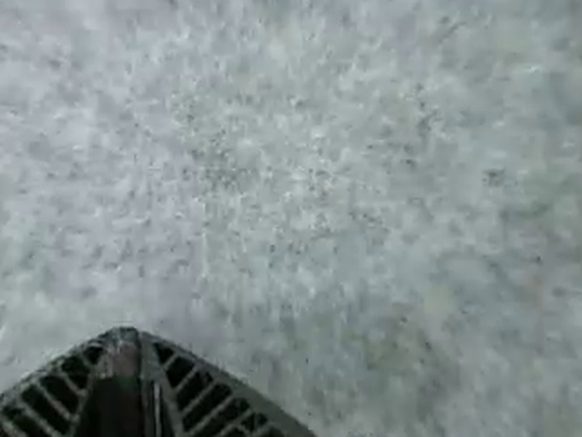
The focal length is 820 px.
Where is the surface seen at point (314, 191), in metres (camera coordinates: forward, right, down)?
(0.153, 0.004, -0.005)

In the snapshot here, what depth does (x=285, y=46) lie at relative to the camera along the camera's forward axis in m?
0.160

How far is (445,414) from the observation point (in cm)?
14.5

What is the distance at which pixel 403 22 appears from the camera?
0.535 feet

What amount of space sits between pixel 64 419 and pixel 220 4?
0.294ft

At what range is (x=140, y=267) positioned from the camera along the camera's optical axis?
0.483 feet

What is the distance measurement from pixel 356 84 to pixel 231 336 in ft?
0.174

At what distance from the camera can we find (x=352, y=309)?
0.486 ft

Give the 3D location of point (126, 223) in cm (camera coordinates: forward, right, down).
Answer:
(14.9, -3.0, 0.1)

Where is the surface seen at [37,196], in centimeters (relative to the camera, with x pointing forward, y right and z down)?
(14.9, -4.7, -0.4)

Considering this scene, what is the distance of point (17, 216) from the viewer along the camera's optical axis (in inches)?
5.81

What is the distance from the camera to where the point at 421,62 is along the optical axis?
0.161 m

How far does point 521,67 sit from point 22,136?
0.094 meters

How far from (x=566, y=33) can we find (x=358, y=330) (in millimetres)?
69

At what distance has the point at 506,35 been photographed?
0.537 feet

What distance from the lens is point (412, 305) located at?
0.149 meters
